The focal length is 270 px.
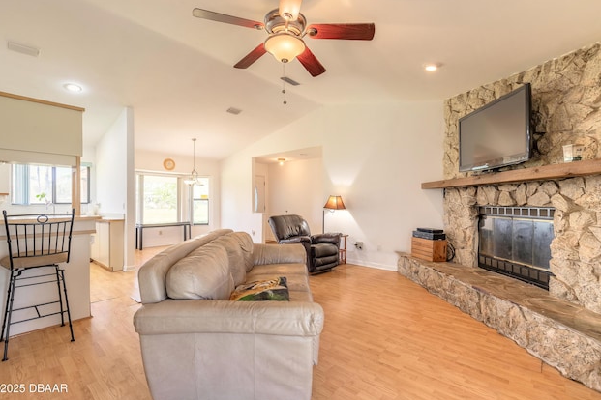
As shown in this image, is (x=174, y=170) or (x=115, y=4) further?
(x=174, y=170)

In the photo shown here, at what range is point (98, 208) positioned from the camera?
5.21 meters

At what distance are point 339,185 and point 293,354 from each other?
13.9 ft

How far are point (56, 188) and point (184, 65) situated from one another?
14.7 feet

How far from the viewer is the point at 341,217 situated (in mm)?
5423

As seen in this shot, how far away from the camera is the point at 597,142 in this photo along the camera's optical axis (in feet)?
7.83

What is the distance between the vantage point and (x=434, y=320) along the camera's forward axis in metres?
2.79

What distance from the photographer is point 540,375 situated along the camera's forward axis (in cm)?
193

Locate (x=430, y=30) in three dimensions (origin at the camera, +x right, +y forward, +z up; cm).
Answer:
(118, 248, 155)

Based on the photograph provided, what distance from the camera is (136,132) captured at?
18.9 ft

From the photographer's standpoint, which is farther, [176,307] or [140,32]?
[140,32]

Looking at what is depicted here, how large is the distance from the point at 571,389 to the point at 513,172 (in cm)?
187

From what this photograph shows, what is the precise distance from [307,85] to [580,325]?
410 centimetres

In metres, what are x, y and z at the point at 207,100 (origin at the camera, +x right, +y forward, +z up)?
(-1.62, 4.73, 1.73)

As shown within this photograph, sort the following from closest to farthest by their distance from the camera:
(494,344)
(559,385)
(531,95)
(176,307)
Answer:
(176,307)
(559,385)
(494,344)
(531,95)

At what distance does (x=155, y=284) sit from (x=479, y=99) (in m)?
4.28

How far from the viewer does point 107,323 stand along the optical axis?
2.70 metres

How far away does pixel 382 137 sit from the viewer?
192 inches

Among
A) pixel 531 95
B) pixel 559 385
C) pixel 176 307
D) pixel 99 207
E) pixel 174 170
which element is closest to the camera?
pixel 176 307

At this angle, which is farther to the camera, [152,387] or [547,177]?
[547,177]

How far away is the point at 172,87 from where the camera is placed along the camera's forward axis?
4.19 m

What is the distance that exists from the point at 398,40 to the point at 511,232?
2649 millimetres

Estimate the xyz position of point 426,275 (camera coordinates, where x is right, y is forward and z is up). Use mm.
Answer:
(1733, 3748, -1046)
